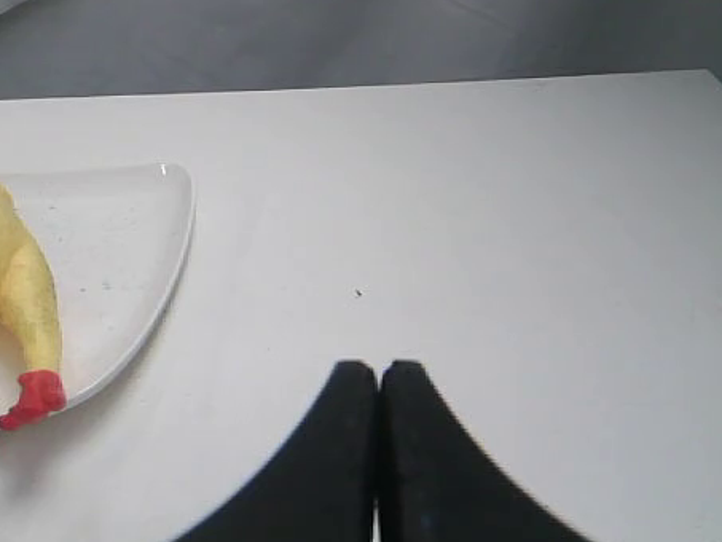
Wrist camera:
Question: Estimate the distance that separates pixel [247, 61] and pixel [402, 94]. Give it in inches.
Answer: Roughly 13.2in.

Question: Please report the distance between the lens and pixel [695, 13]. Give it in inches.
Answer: Roughly 33.7in.

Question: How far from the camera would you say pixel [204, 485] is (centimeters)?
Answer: Roughly 33.4cm.

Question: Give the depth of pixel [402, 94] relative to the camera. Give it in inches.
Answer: Roughly 25.4in.

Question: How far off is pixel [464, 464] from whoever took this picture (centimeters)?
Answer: Roughly 8.6cm.

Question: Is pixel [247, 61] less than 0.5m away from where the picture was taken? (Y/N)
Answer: N.

